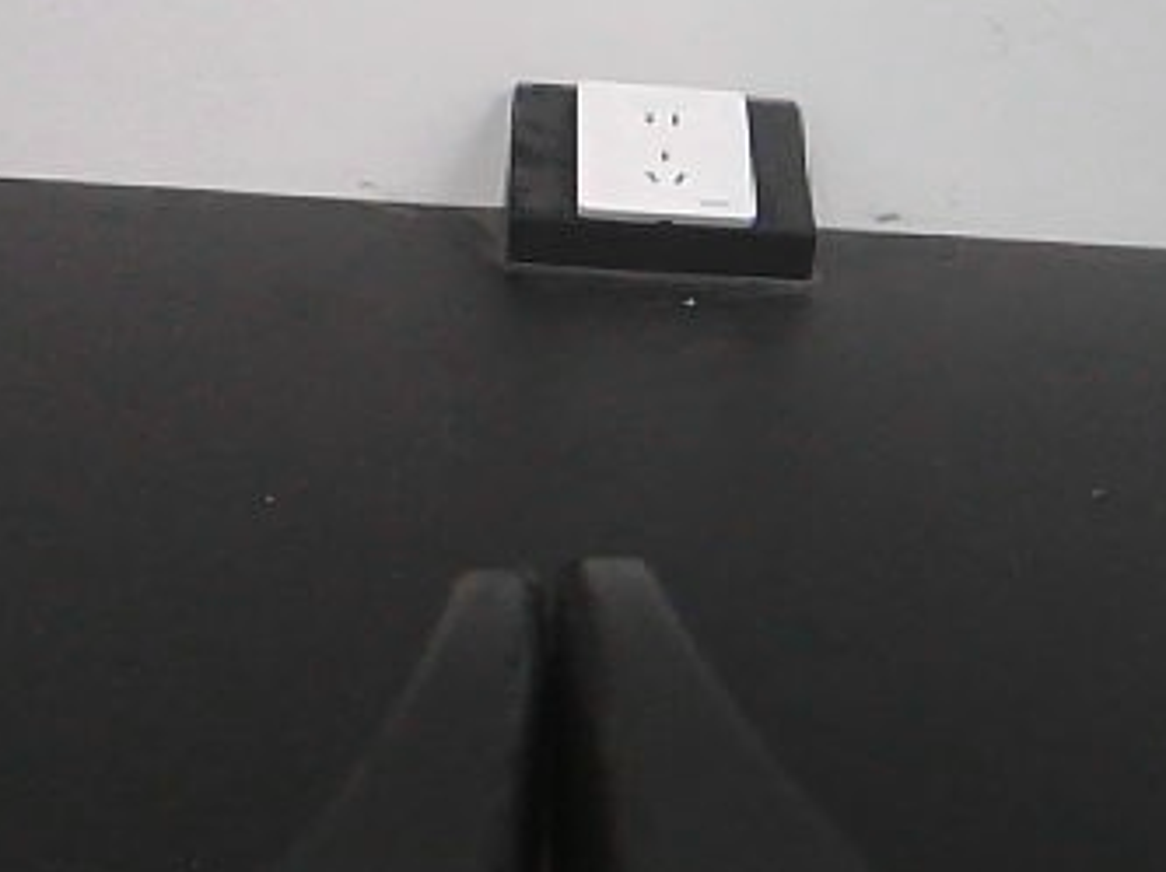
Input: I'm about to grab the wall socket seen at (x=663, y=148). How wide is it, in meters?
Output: roughly 0.084 m
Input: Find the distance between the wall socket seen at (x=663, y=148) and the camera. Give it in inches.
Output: roughly 33.0 in
